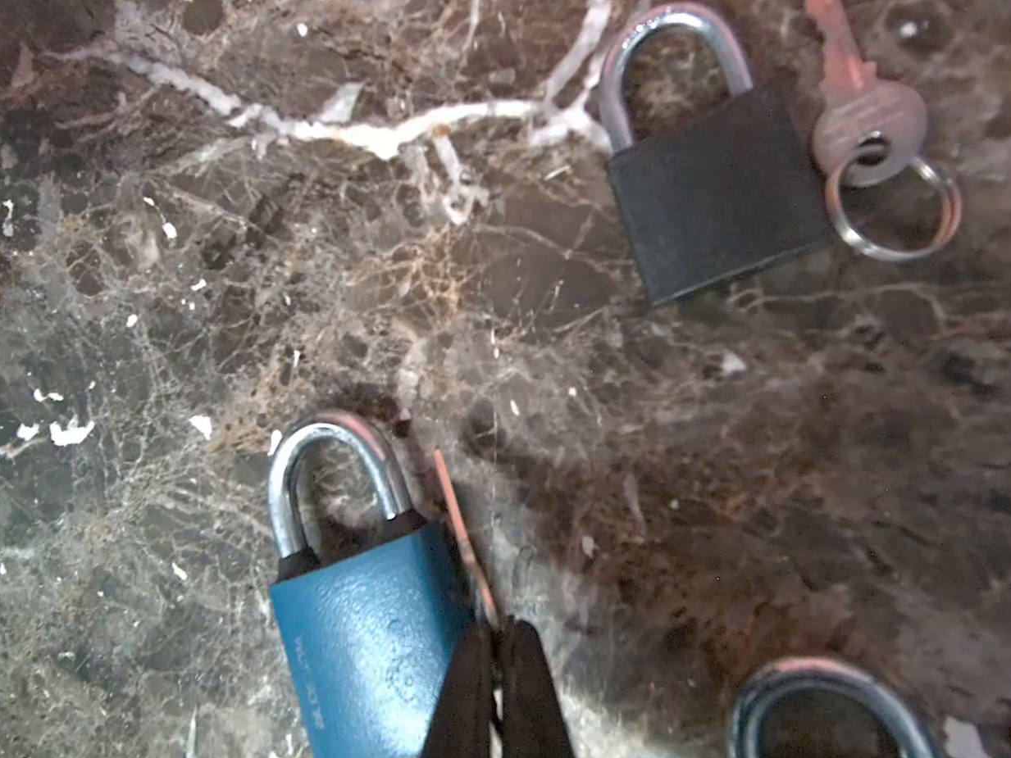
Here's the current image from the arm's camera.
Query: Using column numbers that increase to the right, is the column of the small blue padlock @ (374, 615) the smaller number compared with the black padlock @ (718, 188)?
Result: yes
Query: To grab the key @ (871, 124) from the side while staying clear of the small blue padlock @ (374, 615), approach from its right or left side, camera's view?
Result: right
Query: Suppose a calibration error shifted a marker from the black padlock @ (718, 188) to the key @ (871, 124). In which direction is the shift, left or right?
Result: right
